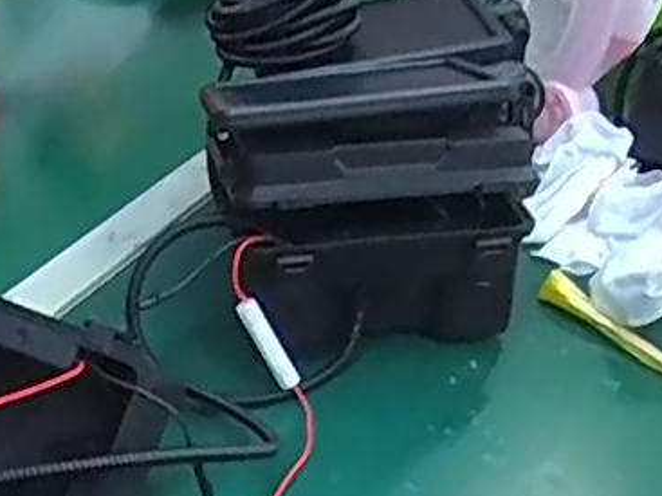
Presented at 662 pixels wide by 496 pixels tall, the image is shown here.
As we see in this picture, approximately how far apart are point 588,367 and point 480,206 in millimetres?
118

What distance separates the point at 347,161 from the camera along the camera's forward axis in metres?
0.578

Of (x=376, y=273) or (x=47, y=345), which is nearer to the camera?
(x=47, y=345)

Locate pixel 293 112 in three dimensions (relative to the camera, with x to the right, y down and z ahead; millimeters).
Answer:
(-20, -70, 550)

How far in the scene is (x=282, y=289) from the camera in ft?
1.924

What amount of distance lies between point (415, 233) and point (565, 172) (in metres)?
0.211

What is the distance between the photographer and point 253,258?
0.578m

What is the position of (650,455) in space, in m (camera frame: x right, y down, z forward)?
(0.173, 0.113, 0.573)

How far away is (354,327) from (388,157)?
0.351ft

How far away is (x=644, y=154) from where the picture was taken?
79.1cm

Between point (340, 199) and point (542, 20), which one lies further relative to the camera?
point (542, 20)

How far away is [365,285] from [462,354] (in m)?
0.074

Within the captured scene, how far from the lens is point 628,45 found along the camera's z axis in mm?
752

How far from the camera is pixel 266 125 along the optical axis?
0.551 m

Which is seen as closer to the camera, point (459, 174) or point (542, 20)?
point (459, 174)

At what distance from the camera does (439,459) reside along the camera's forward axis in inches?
22.65

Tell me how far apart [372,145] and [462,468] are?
182mm

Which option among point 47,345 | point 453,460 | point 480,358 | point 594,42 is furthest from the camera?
point 594,42

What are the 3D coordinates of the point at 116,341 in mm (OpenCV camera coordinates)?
(-95, 41, 463)

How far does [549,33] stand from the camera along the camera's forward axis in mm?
846

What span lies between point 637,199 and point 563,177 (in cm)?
7.0

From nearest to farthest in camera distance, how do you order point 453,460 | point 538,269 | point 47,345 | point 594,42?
point 47,345 < point 453,460 < point 538,269 < point 594,42

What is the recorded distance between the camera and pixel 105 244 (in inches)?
28.53
